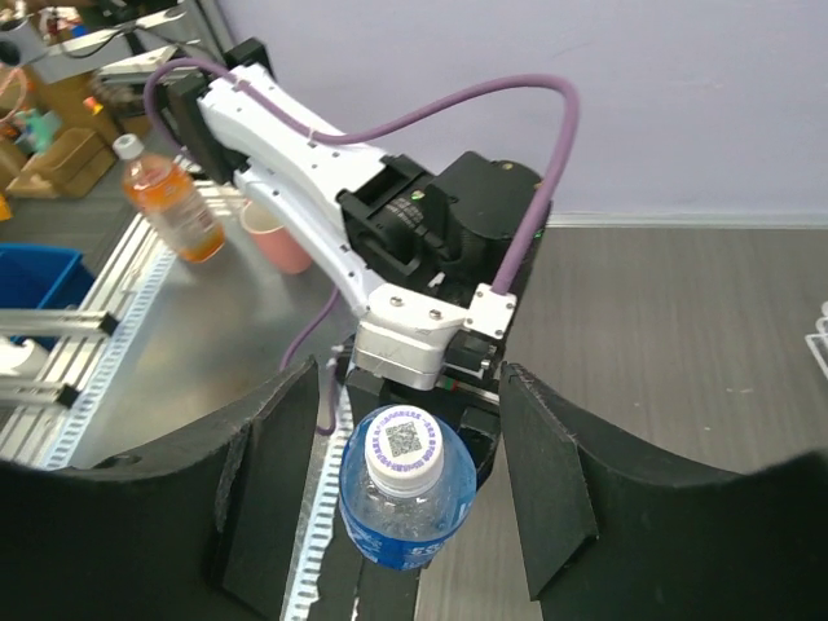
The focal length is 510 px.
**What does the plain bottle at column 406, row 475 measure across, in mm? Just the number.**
60

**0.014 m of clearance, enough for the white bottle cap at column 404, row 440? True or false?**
false

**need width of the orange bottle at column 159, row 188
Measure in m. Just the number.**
0.083

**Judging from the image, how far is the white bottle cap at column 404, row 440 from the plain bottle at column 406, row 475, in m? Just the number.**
0.012

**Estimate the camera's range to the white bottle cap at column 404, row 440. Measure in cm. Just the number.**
18.6

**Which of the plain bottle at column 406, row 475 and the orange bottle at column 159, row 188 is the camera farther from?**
orange bottle

